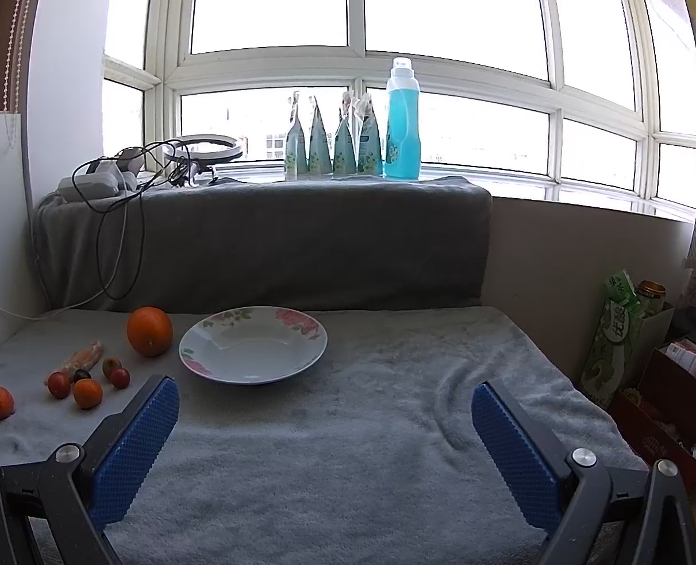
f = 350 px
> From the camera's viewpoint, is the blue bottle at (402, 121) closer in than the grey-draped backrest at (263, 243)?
No
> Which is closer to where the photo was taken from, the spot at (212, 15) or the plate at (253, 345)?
The plate at (253, 345)
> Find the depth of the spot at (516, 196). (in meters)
0.545 m
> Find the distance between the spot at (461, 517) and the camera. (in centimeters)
21.2 cm
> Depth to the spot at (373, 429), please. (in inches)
12.2 in
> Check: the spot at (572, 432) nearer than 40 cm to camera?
Yes
